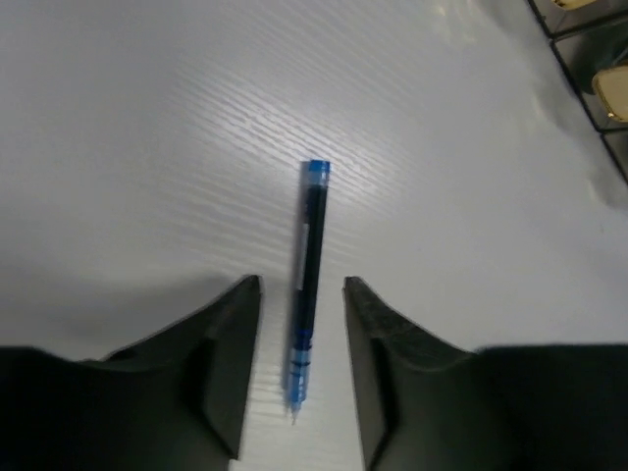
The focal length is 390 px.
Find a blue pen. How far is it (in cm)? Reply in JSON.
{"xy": [319, 169], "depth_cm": 17.0}
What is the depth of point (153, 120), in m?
0.14
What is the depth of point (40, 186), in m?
0.13
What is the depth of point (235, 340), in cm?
10.2
